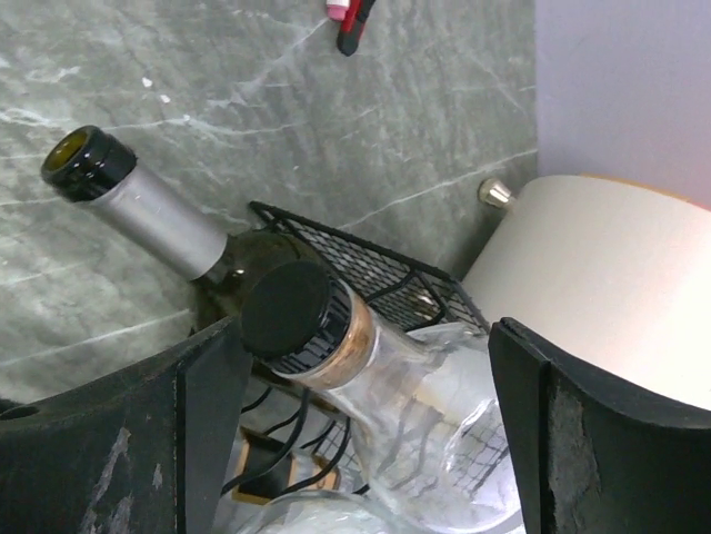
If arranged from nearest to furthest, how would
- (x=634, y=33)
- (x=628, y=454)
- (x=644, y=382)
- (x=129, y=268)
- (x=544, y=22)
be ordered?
(x=628, y=454) < (x=129, y=268) < (x=644, y=382) < (x=634, y=33) < (x=544, y=22)

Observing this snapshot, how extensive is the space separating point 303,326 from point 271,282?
18 millimetres

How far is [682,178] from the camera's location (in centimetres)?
41.3

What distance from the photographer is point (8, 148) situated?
20.6 cm

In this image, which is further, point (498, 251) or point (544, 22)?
point (544, 22)

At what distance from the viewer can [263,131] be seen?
0.281 meters

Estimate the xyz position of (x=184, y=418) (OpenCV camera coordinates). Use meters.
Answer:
(-0.035, 0.031, 0.102)

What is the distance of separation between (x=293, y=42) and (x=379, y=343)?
0.204m

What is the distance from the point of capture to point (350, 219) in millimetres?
350

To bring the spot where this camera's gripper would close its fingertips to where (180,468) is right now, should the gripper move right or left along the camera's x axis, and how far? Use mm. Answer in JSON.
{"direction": "left", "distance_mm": 41}

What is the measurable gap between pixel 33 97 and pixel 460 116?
29.5 cm

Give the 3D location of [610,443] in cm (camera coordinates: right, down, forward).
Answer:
(3.6, 2.5, 6.5)

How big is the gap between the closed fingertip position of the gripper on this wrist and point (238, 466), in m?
0.143

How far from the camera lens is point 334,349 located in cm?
12.0

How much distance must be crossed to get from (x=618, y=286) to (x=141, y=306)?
0.292 m

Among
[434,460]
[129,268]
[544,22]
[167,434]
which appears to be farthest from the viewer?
[544,22]

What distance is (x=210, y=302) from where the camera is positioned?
0.761 feet

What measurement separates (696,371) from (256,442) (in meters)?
0.266

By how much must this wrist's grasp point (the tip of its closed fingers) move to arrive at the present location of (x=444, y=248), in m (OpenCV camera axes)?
(0.078, -0.035, 0.293)

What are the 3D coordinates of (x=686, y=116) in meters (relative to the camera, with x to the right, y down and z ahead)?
(0.278, -0.127, 0.383)

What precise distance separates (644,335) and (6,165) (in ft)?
1.140

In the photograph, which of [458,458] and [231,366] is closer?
[231,366]

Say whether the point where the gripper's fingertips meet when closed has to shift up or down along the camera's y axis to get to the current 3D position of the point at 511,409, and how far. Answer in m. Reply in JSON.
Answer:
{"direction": "down", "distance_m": 0.018}

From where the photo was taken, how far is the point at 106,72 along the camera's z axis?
0.723ft

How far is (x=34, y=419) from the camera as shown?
0.070m

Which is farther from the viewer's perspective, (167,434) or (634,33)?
(634,33)

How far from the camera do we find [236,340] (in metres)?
0.133
